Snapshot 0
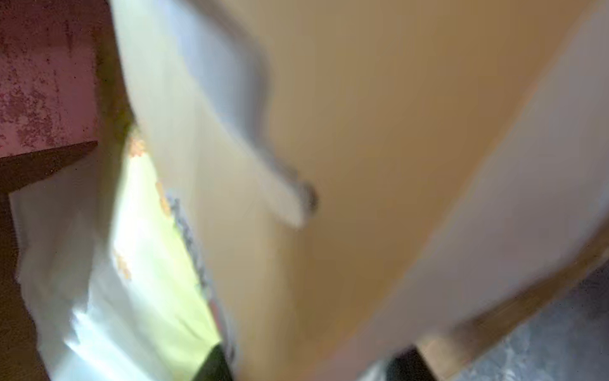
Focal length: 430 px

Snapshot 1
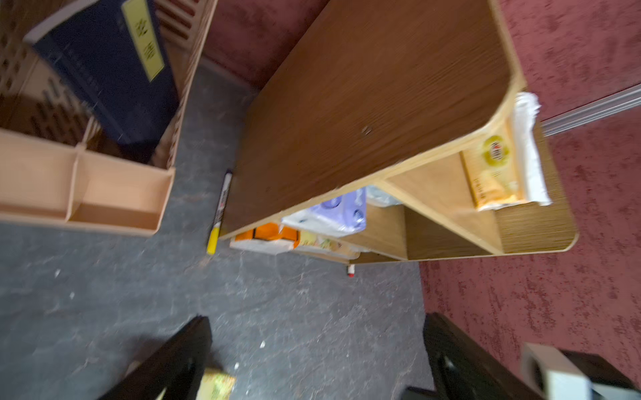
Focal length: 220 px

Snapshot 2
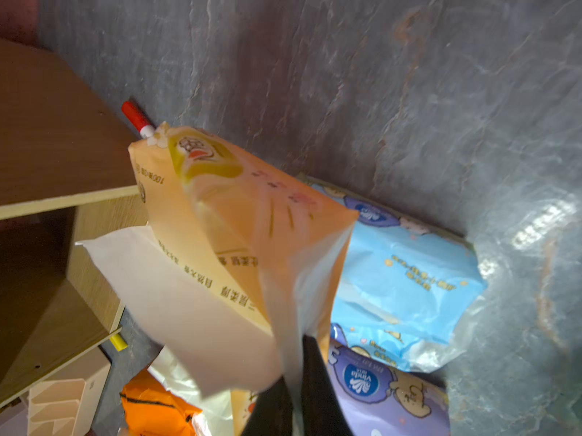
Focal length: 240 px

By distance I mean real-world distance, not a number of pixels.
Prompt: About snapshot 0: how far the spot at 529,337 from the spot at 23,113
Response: 0.431 m

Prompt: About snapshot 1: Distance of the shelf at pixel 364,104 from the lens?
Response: 0.177 m

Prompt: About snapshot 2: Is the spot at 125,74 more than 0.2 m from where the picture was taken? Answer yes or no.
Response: Yes

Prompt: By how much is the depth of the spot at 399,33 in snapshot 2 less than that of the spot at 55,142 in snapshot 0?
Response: 0.259 m

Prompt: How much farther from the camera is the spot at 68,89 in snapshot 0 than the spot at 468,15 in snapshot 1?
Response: 0.265 m

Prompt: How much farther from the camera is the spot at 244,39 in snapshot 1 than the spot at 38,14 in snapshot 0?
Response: 0.098 m

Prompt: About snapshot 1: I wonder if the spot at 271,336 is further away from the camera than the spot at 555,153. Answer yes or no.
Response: No

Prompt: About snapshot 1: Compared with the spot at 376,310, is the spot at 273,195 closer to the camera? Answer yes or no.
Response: Yes

